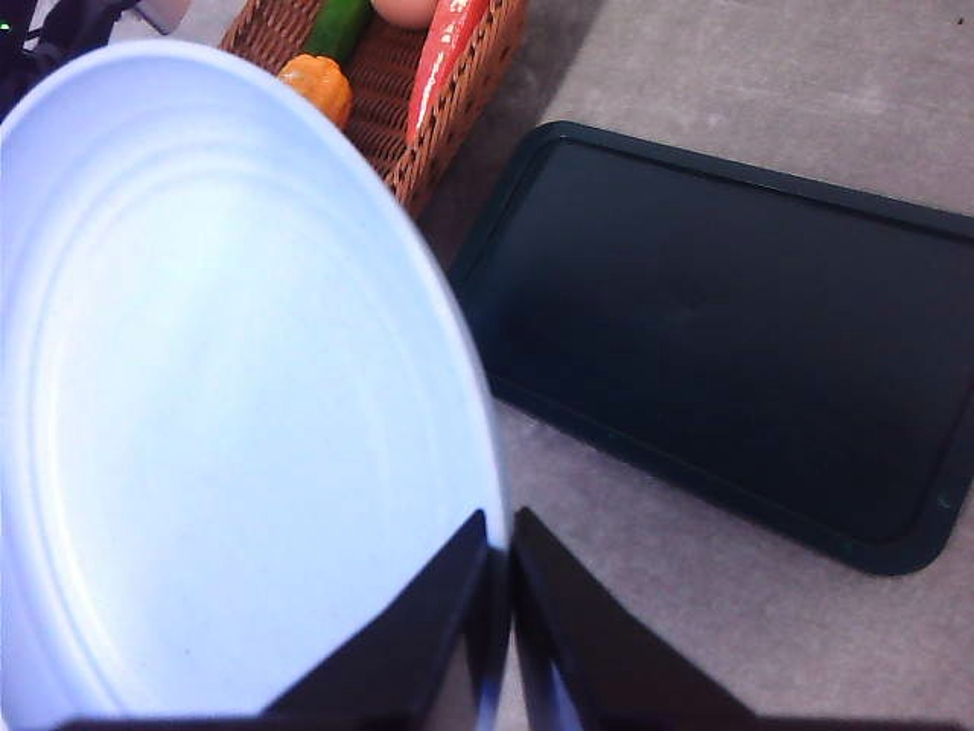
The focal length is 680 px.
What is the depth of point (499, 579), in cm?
10.4
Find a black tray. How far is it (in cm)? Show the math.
Location: (752, 331)
Edge pixels: (684, 485), (760, 170)
Span in the image = sqrt((760 - 684)**2 + (485 - 170)**2) = 324 px
Real span ~ 16.6 cm
Depth = focal length * real span / span in the image = 680 * 16.6 / 324 = 34.8 cm
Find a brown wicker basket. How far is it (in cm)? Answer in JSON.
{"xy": [268, 31], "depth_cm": 45.9}
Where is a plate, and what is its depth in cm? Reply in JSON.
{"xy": [248, 427], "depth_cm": 17.7}
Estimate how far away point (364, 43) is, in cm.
48.3
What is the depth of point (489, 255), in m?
0.40
